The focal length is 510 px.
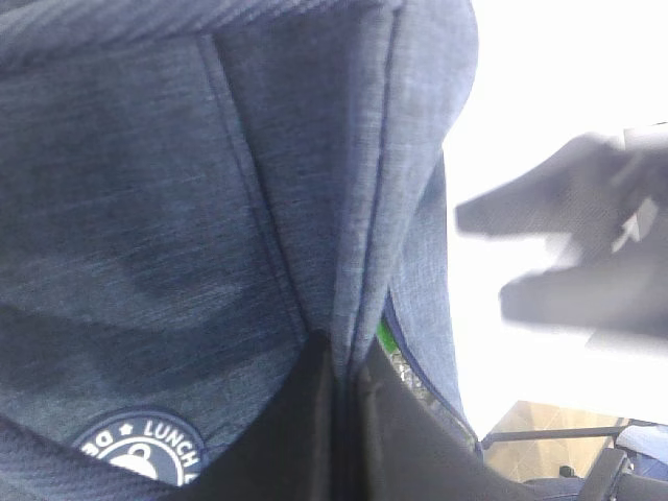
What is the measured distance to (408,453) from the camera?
7.1 centimetres

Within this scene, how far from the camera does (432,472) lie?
6.7 centimetres

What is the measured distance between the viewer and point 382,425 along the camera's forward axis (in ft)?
0.260

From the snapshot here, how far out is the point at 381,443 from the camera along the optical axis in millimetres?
74

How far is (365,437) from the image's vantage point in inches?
3.05

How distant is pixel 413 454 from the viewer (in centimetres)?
7.1

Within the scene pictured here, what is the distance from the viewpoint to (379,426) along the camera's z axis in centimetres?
7.9

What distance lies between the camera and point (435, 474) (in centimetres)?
6.6

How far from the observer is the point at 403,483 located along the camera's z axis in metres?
0.064
